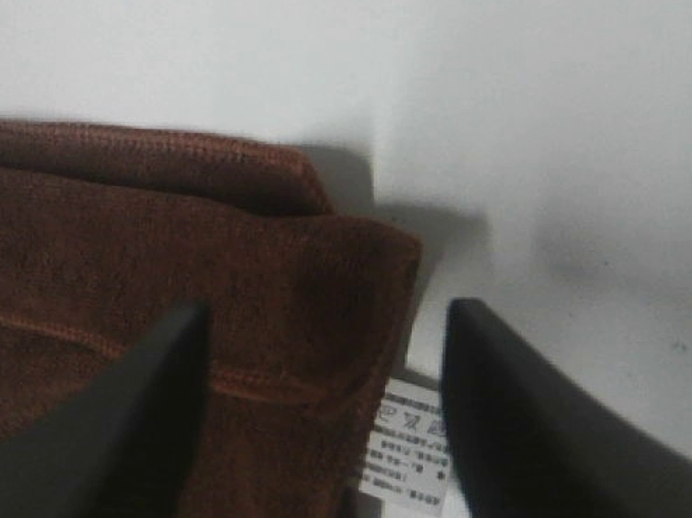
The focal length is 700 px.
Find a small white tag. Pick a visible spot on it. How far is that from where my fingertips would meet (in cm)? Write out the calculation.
Where the fingertips would meet: at (326, 353), depth ≈ 12.0 cm
Small white tag: at (404, 468), depth ≈ 15.7 cm
Forward = object depth - fingertip depth = 15.7 - 12.0 = 3.7 cm
Right of the fingertips ≈ 1.7 cm
Down from the fingertips ≈ 3.5 cm
Straight-line distance = sqrt(forward^2 + right^2 + down^2) = sqrt(3.7^2 + 1.7^2 + 3.5^2) = 5.4 cm
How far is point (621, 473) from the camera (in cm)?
7.0
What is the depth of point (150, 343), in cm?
9.9
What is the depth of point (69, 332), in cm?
18.5
